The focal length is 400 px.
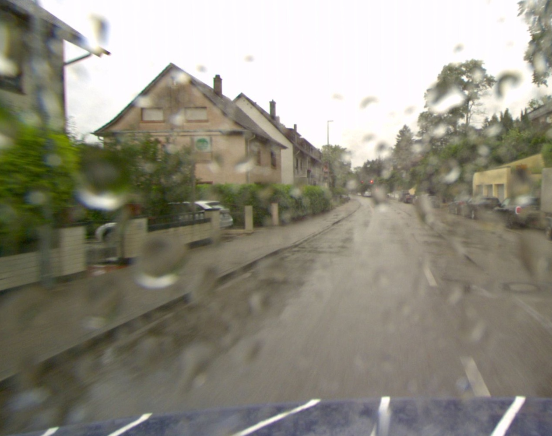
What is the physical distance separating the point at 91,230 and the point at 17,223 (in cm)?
267

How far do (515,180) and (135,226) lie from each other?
97.7ft

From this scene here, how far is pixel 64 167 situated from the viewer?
826 cm

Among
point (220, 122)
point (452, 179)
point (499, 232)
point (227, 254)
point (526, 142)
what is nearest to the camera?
point (227, 254)

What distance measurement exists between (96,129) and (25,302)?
26.9 m

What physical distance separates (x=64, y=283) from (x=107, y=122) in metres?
26.0

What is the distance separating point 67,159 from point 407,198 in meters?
61.0

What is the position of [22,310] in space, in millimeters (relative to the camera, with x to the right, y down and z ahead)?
(-3494, 1325, 7223)

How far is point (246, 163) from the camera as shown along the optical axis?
29.9 m

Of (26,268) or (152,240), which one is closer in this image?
(26,268)

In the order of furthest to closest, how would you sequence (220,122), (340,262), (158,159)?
(220,122) → (158,159) → (340,262)

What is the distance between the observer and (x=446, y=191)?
51.2 meters

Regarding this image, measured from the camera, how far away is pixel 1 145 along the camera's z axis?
7.44m

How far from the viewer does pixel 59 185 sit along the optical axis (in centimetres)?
808

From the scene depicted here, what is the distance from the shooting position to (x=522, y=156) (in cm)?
3743

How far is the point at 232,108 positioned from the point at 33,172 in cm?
2838

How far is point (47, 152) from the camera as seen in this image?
25.4 feet

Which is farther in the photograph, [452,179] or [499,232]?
[452,179]

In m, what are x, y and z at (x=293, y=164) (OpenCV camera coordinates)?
(2.48, -6.04, 45.82)

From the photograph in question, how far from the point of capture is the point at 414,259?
9.79 metres

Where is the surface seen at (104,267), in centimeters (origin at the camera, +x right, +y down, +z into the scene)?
(-350, 106, 1032)

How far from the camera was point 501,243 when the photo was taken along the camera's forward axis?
11908mm

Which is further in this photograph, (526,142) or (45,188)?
(526,142)
